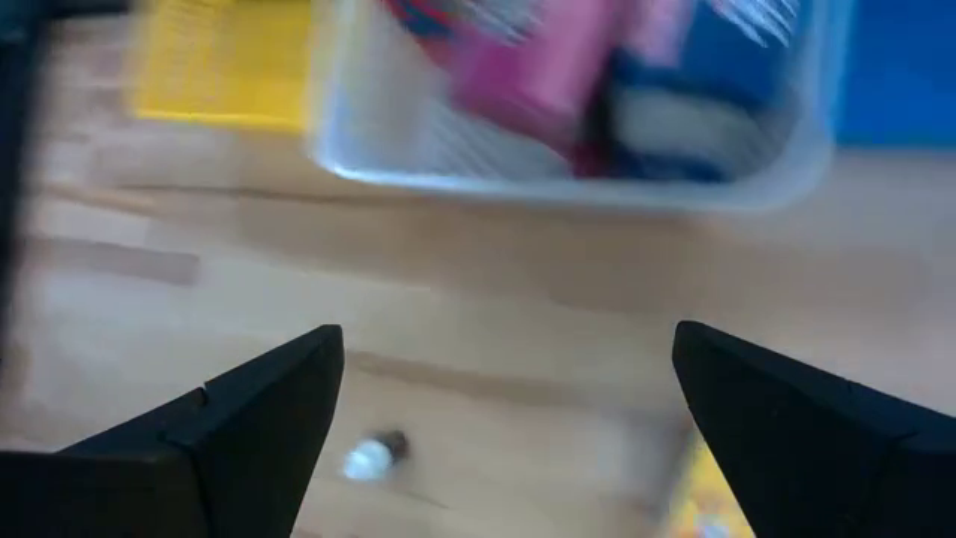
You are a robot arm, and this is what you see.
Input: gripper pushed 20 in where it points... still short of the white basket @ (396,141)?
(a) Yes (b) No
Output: b
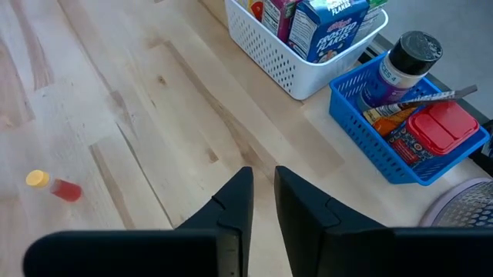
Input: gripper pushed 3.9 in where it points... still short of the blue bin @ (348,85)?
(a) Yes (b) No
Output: a
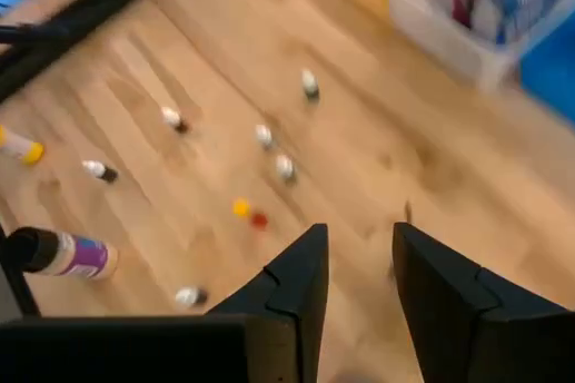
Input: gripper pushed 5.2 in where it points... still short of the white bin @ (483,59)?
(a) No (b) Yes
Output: b
